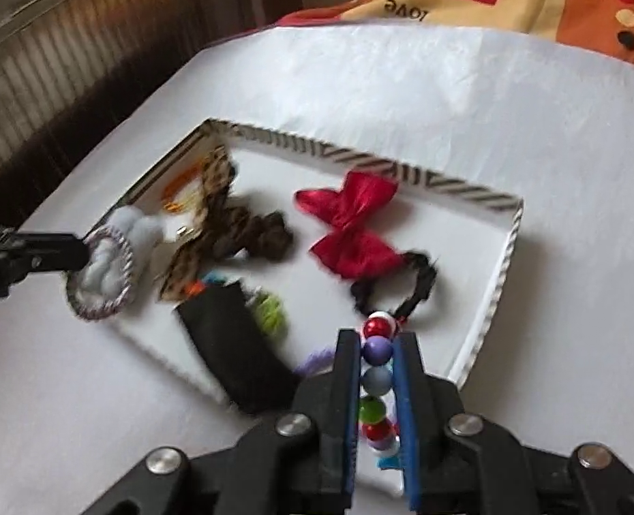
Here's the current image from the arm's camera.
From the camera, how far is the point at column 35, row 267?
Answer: Approximately 18.3 cm
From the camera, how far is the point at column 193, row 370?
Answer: Approximately 28.1 cm
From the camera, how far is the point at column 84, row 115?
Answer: Approximately 55.9 cm
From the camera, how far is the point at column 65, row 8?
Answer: Approximately 44.3 cm
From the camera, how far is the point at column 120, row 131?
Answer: Approximately 50.4 cm
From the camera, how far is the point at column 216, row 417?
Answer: Approximately 25.8 cm
